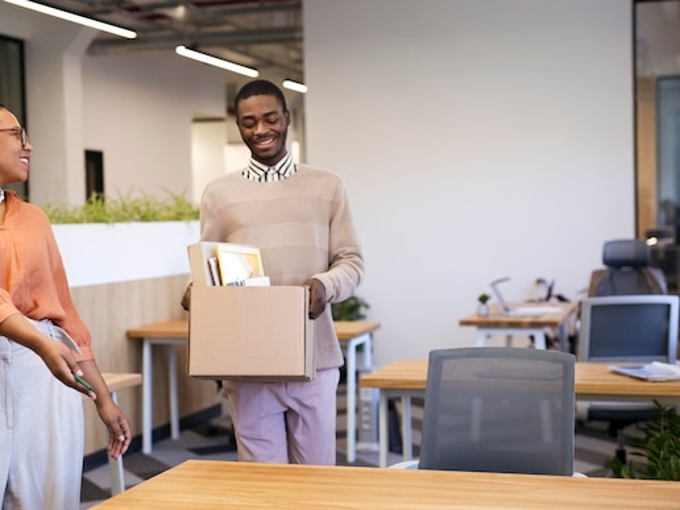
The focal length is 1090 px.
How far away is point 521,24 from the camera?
8320 mm

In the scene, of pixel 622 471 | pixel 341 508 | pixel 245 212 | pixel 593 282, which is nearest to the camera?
pixel 341 508

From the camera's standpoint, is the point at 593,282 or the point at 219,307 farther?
the point at 593,282

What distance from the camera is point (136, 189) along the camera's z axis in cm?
1279

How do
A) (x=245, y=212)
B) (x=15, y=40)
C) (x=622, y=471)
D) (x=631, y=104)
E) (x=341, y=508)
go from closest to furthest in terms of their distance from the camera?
(x=341, y=508), (x=245, y=212), (x=622, y=471), (x=631, y=104), (x=15, y=40)

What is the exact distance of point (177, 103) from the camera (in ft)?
46.1

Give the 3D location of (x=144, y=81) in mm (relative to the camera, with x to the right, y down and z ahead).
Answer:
(-2402, -2135, 13295)

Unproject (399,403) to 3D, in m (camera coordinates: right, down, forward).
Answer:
(0.42, 1.05, 7.67)

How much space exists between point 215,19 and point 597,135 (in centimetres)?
511

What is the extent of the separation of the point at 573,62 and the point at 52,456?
648cm

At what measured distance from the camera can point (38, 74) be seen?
10422 mm

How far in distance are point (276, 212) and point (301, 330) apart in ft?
1.75

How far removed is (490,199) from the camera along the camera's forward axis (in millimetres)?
8404

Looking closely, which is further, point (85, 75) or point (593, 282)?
point (85, 75)

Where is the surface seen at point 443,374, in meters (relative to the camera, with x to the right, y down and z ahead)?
(0.27, 0.32, 2.88)

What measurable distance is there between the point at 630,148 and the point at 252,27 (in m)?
5.77

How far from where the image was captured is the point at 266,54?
47.9 ft

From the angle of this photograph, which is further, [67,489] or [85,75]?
[85,75]

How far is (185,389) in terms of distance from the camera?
23.2 feet

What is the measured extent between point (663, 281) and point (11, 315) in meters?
5.24

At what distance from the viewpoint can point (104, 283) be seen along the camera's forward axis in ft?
20.1

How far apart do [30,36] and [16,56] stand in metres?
0.24

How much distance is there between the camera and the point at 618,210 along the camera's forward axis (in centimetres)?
813
